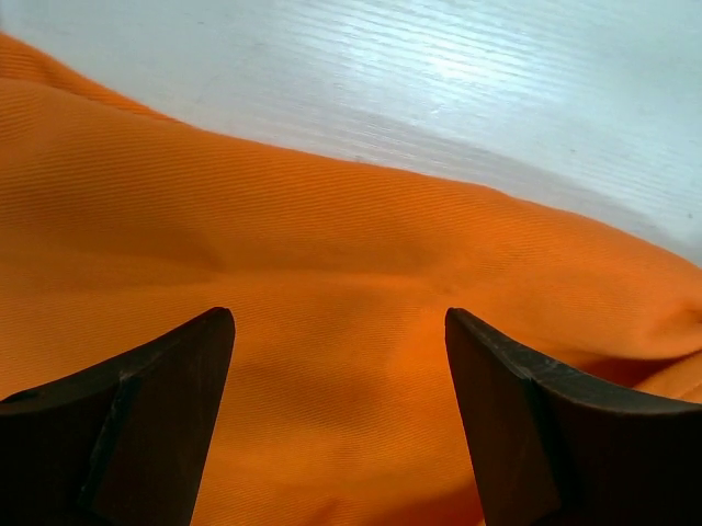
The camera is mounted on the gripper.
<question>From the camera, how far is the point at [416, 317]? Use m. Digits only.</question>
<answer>0.189</answer>
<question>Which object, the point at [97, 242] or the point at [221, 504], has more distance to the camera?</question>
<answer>point at [221, 504]</answer>
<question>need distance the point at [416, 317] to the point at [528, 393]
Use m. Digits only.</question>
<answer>0.110</answer>
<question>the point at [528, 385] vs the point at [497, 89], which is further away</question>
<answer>point at [497, 89]</answer>
